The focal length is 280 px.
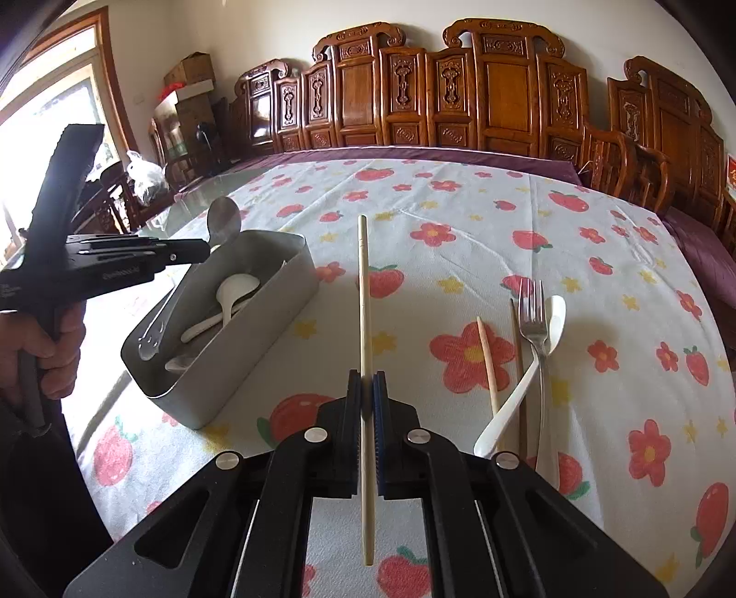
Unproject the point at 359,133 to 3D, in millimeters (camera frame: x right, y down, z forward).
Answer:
(-32, -876, 1204)

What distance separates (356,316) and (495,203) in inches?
11.67

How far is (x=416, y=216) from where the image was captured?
0.376 m

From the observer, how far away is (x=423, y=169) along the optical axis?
519mm

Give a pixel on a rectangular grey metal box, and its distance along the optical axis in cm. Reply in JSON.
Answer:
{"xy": [285, 271], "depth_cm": 23.9}

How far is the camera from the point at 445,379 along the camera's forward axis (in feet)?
0.657

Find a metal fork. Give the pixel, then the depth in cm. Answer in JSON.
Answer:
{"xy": [534, 317], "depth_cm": 21.6}

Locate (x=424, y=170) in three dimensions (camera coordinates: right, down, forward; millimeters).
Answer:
(118, -285, 519)

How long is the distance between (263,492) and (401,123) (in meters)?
1.377

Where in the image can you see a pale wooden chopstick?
(364, 294)

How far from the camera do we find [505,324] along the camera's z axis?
8.87 inches

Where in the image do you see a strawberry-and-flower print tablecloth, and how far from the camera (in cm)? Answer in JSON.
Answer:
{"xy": [460, 202], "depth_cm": 39.5}

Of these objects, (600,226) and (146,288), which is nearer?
(600,226)

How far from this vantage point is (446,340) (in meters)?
0.225

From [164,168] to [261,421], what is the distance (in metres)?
1.843

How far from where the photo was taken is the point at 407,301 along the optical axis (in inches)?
10.35

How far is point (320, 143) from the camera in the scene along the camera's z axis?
132.9 centimetres

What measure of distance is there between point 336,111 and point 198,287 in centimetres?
134.7

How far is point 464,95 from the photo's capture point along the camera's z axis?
34.59 inches

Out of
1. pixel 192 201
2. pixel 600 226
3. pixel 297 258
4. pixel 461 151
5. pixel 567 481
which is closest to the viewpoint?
pixel 567 481

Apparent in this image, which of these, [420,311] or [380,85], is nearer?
[420,311]

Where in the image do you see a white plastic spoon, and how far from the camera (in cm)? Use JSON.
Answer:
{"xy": [529, 376], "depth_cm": 17.7}
